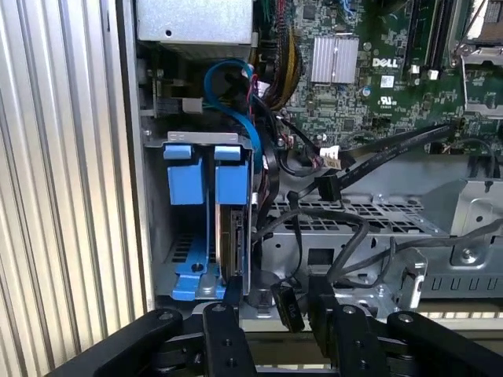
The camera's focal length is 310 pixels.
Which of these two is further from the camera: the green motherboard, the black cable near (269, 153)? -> The green motherboard.
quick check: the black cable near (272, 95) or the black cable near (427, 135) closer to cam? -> The black cable near (272, 95).
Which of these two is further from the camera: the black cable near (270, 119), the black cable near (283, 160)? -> The black cable near (283, 160).
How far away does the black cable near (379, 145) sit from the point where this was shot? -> 33.7 cm.
